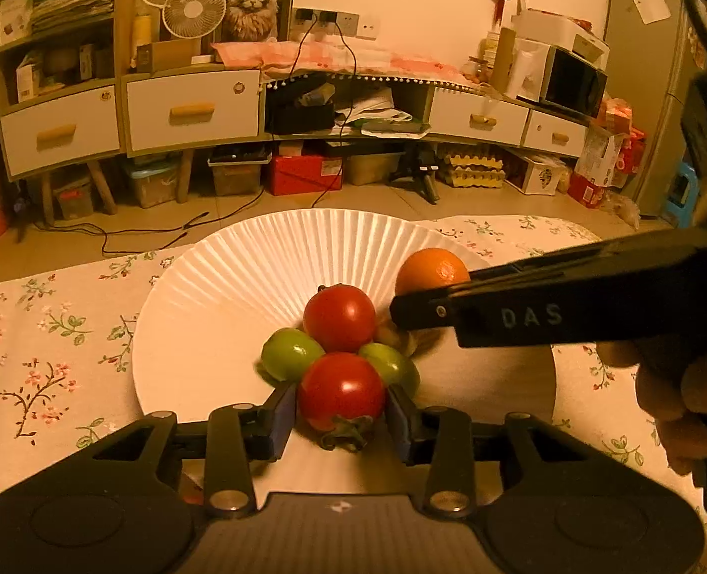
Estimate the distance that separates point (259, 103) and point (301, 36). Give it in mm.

367 millimetres.

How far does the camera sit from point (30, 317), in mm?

186 millimetres.

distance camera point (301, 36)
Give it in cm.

103.7 centimetres.

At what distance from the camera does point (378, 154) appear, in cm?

119.2 centimetres.

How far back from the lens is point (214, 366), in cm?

16.7 centimetres.

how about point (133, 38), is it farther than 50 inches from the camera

Nope.

